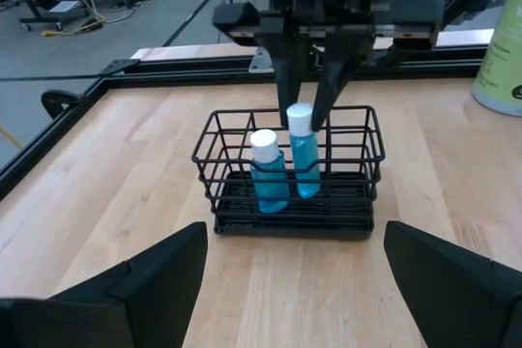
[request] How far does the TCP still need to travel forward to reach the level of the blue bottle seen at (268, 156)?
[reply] Roughly 0.151 m.
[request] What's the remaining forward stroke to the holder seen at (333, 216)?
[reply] Something like 0.173 m.
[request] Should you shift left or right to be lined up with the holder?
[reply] Hmm, right.
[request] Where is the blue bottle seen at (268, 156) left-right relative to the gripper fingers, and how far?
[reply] Looks like 0.009 m left.
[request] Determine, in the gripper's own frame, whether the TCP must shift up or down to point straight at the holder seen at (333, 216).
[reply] It's down.
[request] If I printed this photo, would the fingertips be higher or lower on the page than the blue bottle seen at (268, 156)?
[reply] In the photo, the fingertips appear lower than the blue bottle seen at (268, 156).
